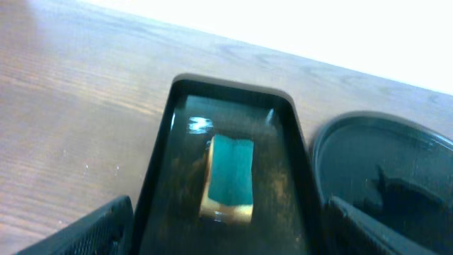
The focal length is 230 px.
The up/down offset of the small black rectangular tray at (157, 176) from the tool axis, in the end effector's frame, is 9cm down.
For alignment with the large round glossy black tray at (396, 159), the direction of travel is right.
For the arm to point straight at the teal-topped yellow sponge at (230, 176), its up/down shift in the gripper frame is 9cm down.
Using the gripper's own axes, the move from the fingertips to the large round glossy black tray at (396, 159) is 27cm to the right, 14cm down and 24cm forward.
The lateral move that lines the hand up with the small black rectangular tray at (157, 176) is 8cm to the left.
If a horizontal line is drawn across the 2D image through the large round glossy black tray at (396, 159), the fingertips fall below it.
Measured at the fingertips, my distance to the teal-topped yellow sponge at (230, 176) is 16cm.
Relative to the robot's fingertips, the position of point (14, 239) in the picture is lower.
